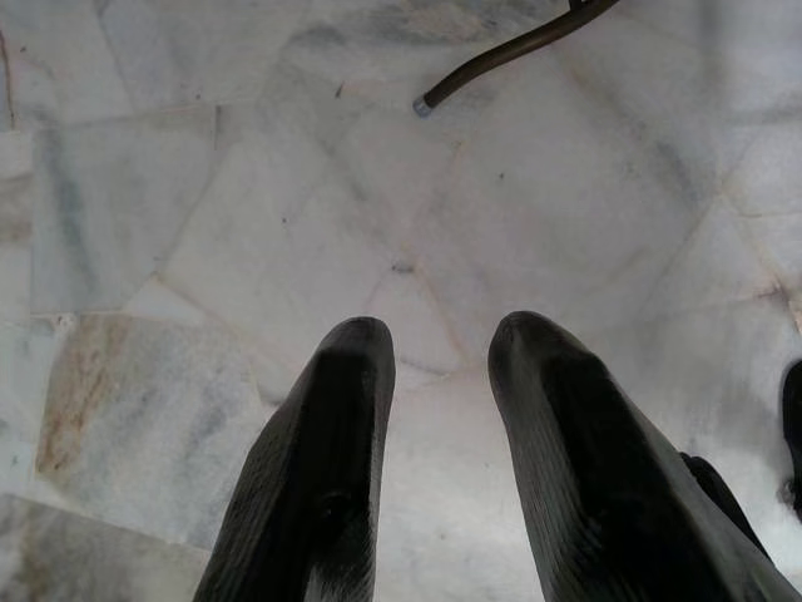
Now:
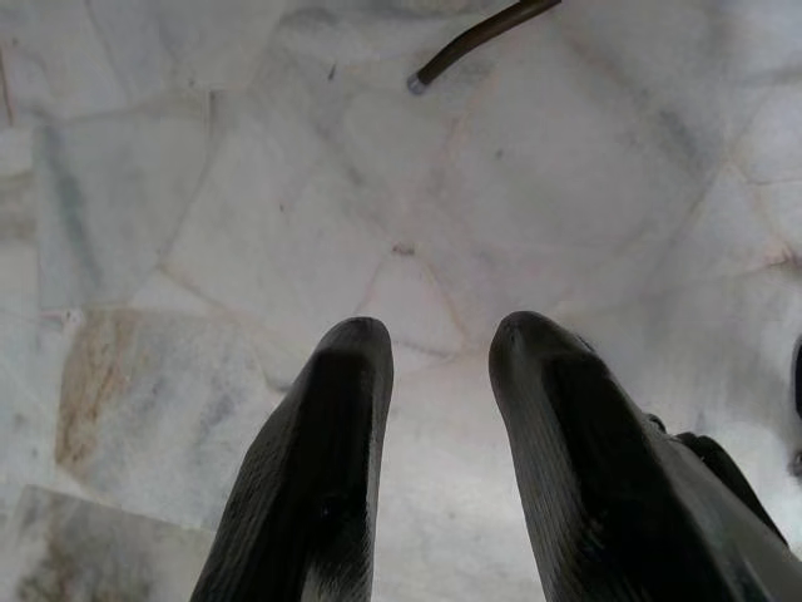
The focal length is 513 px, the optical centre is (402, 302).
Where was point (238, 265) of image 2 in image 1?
[236, 276]
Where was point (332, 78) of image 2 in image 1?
[339, 96]
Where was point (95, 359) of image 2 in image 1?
[85, 365]
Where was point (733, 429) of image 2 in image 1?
[723, 456]
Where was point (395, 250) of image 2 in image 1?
[394, 268]
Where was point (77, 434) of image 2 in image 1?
[60, 442]
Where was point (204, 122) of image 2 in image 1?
[209, 133]
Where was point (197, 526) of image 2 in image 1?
[182, 541]
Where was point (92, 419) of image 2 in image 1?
[77, 427]
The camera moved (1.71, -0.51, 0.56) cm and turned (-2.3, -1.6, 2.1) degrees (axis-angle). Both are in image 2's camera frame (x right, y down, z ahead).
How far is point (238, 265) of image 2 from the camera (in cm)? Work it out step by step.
Same point in image 1: (236, 276)
Lens distortion: small
With the camera's turn undone = (236, 276) rotated by (2.3, 1.6, -2.1) degrees = (250, 261)
Parallax in x = 250 − 238 = 12 px
Pixels from centre = 250 − 402 = -152 px
Depth = (focal length × move right − pixels from centre × move ahead) / parallax = (513 × 1.71 − (-152) × 0.56) / 12 = (877.23 − (-85.12)) / 12 = 962.35 / 12 = 80.2 cm
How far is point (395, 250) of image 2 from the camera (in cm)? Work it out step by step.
Same point in image 1: (394, 268)
Lens distortion: small
With the camera's turn undone = (394, 268) rotated by (2.3, 1.6, -2.1) degrees = (407, 247)
Parallax in x = 407 − 395 = 12 px
Pixels from centre = 407 − 402 = 5 px
Depth = (focal length × move right − pixels from centre × move ahead) / parallax = (513 × 1.71 − 5 × 0.56) / 12 = (877.23 − 2.8) / 12 = 874.43 / 12 = 72.9 cm
